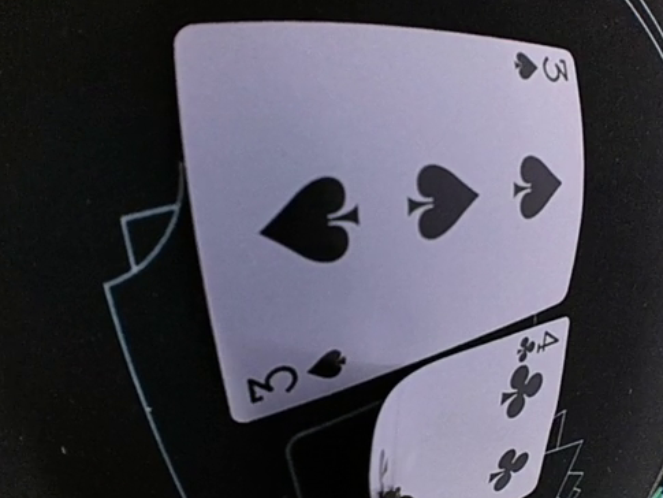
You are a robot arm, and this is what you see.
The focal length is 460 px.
range offset the surface at (633, 411) behind the surface at (552, 188): 55 mm
straight-line distance the surface at (600, 331) to the surface at (298, 331): 98 mm
camera-to-surface at (488, 431) distance: 103 mm
point-to-point distance the surface at (393, 300)–the surface at (633, 411): 141 mm
the surface at (488, 431) distance from the surface at (552, 188): 60 mm
